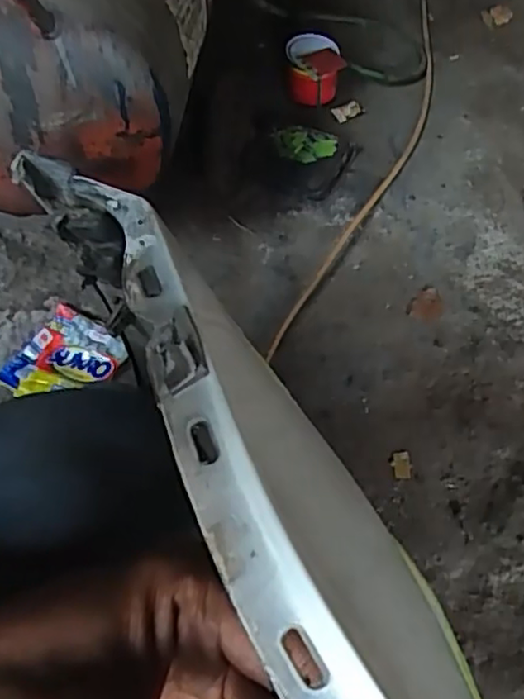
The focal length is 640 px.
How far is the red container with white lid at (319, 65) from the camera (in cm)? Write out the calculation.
Opposite edges: (315, 33), (315, 106)
Physical size ≈ 10.3 cm
Size in the image = 106 - 33 = 73 px
Depth = focal length × physical size / size in the image = 640 × 10.3 / 73 = 90.3 cm
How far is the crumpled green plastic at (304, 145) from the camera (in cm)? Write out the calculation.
Opposite edges: (271, 135), (336, 151)
Physical size ≈ 8.7 cm
Size in the image = √((336 - 271)² + (151 - 135)²) = 67 px
Depth = focal length × physical size / size in the image = 640 × 8.7 / 67 = 83.1 cm
